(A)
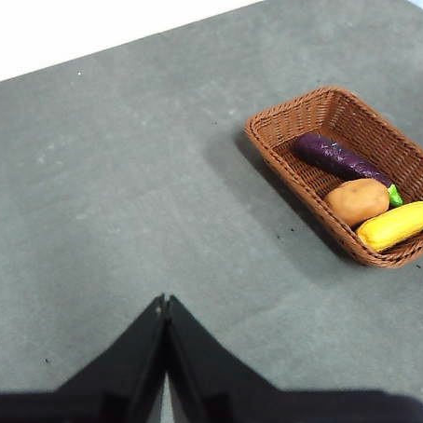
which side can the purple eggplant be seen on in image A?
right
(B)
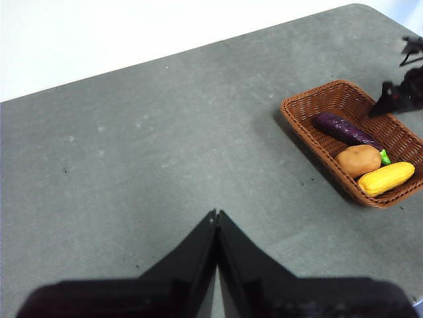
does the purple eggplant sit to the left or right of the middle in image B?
right
